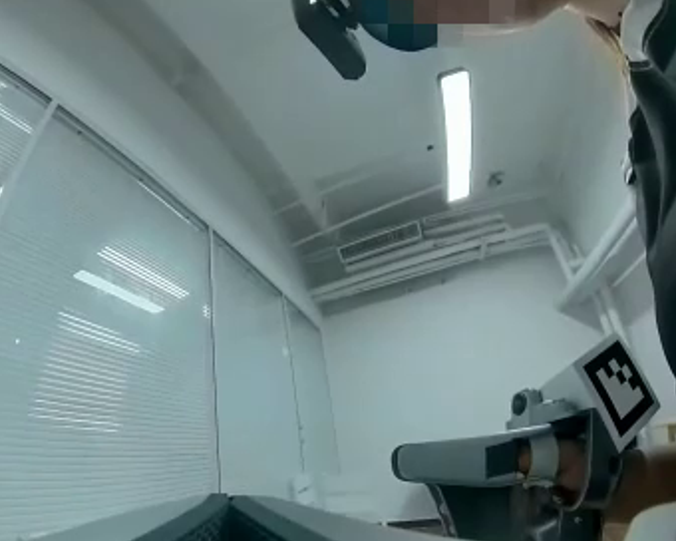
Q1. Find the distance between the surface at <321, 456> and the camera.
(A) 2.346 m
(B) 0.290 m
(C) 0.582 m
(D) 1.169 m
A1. (A) 2.346 m

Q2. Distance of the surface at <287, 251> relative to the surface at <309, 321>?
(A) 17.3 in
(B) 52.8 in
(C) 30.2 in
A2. (C) 30.2 in

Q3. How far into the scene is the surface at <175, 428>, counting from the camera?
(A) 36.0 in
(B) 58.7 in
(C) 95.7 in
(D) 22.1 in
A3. (A) 36.0 in

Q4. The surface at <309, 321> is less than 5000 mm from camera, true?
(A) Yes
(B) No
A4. (A) Yes

